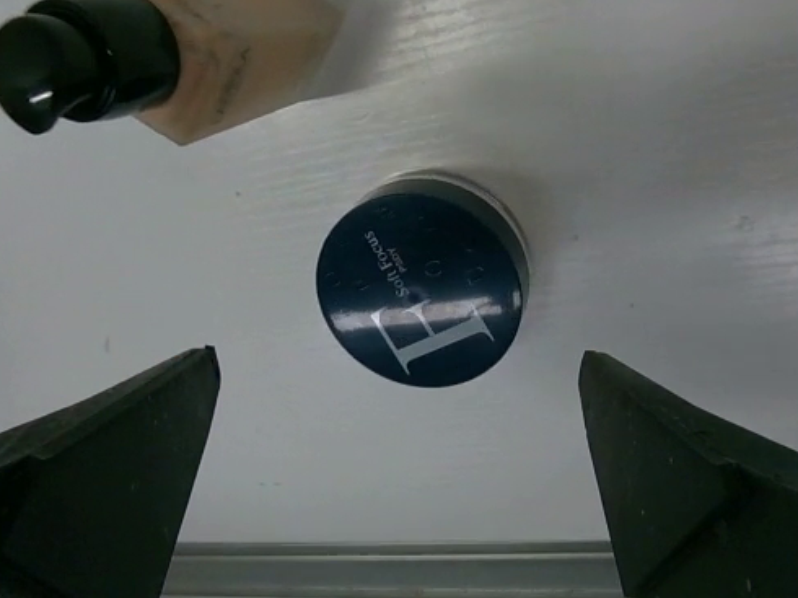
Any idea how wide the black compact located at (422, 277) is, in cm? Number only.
6.5

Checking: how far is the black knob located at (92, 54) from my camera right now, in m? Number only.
0.113

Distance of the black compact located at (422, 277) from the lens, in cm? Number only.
18.6

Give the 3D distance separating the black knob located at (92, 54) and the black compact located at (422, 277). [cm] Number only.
10.2

